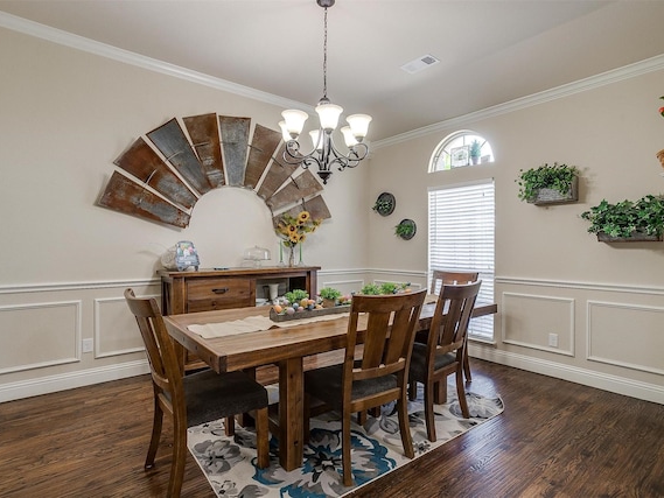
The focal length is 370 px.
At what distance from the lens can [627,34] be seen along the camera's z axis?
272 centimetres

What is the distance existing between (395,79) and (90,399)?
4.02 metres

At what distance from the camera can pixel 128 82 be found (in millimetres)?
3493

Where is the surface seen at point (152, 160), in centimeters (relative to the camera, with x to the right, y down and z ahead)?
(-171, -85, 357)

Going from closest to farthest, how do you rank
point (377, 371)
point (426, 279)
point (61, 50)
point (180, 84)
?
1. point (377, 371)
2. point (61, 50)
3. point (180, 84)
4. point (426, 279)

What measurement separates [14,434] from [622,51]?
17.3ft

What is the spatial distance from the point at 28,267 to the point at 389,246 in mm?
3881

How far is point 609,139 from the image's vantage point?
10.2 feet

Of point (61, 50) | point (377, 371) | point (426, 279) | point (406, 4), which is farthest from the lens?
point (426, 279)

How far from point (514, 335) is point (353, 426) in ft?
7.15

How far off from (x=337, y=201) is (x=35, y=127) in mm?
3187

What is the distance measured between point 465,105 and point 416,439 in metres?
3.44

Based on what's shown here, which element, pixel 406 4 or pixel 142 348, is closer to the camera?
pixel 406 4

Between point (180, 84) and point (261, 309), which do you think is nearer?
point (261, 309)

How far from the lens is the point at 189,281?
335 cm

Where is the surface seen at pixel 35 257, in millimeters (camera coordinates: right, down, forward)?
(-2414, 66, 3085)

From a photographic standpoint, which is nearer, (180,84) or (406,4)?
(406,4)

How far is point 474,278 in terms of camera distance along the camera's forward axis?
338 cm

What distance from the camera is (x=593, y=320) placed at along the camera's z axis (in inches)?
126

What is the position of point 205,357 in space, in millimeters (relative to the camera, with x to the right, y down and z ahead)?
(-583, 504, 1723)

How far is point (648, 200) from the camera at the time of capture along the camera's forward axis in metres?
2.83

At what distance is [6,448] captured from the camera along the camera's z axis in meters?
2.31

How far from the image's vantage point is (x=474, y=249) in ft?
13.7
